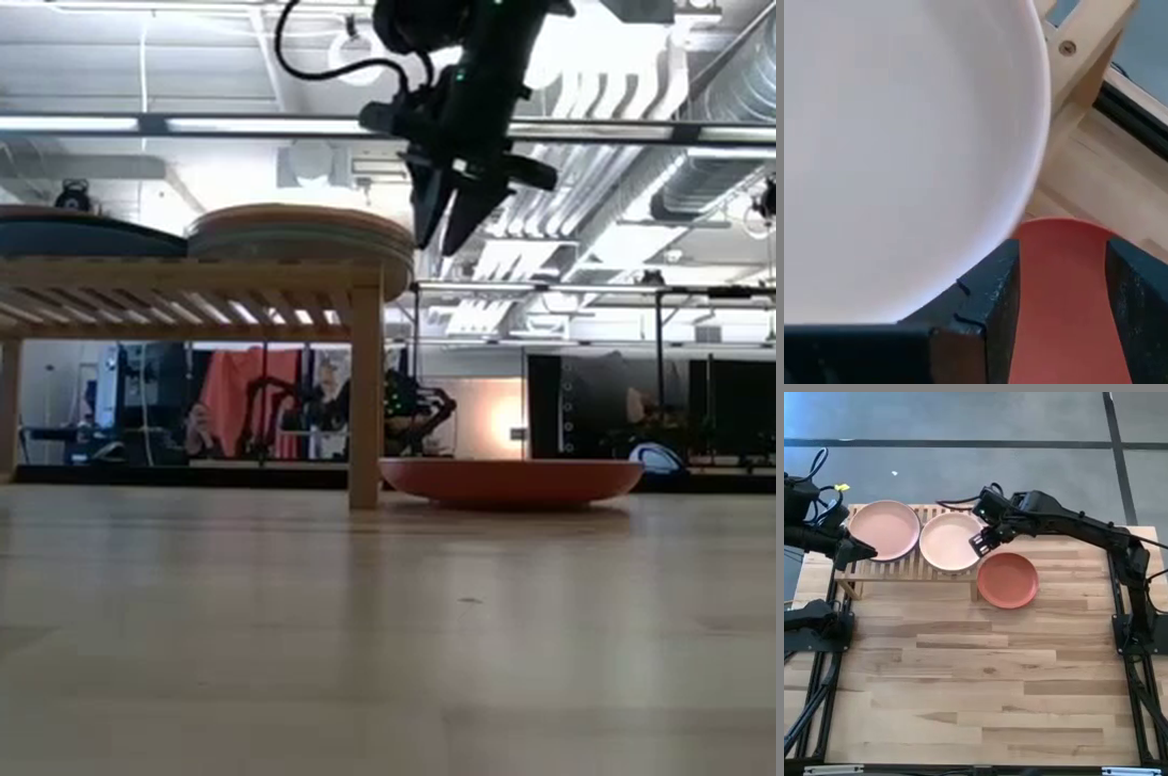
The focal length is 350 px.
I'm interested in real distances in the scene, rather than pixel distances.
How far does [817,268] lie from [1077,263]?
21.4 centimetres

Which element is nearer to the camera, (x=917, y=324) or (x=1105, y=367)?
(x=917, y=324)

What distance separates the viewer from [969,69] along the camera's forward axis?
143mm

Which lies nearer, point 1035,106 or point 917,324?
point 917,324

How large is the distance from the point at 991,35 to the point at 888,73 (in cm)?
4.6

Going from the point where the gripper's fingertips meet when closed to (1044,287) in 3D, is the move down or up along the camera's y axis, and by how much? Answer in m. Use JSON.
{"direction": "down", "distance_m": 0.064}

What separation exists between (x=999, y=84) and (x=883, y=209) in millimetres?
67

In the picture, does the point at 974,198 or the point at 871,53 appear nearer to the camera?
the point at 974,198

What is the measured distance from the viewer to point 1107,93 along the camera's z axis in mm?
303

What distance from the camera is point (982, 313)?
61 millimetres

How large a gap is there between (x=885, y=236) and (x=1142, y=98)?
0.27m

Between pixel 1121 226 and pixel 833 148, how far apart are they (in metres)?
0.25

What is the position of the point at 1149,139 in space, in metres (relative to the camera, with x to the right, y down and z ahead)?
(0.160, -0.049, 0.298)

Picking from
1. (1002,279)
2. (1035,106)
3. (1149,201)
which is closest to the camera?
(1002,279)

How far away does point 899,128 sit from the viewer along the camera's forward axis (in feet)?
0.49

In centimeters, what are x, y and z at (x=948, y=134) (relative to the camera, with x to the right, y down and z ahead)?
(-1.0, -2.3, 14.3)

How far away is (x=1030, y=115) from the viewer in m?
0.12

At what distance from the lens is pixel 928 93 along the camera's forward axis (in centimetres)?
14.8

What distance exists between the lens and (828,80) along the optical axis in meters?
0.16

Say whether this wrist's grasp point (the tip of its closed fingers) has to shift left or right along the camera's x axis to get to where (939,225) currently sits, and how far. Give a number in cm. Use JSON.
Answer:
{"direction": "left", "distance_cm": 4.1}

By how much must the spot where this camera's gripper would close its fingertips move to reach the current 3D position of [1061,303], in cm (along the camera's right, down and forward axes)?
(4.7, 7.8, 18.5)

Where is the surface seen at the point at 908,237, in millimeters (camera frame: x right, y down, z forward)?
(-25, 17, 139)

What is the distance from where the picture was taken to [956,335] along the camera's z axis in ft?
0.14

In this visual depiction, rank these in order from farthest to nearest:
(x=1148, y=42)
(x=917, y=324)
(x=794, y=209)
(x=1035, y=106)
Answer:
(x=1148, y=42) > (x=794, y=209) > (x=1035, y=106) > (x=917, y=324)

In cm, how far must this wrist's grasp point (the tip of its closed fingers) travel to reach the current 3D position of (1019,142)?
4.4

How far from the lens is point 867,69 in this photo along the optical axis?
15.4cm

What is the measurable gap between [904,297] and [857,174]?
5.4 centimetres
